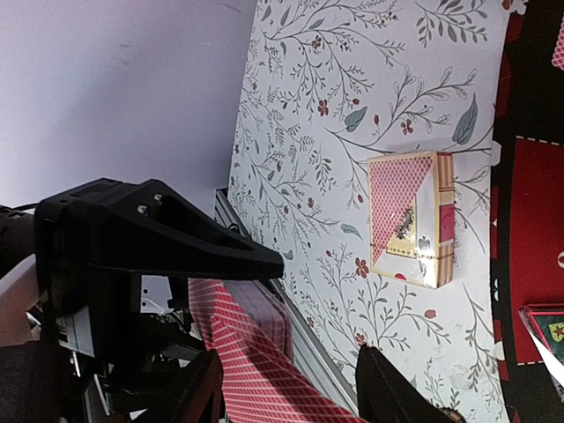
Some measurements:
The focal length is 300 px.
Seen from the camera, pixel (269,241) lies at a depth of 43.7 cm.
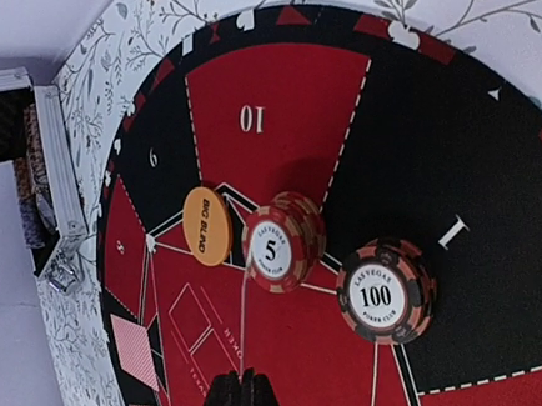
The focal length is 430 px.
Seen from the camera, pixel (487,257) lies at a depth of 13.8 cm.
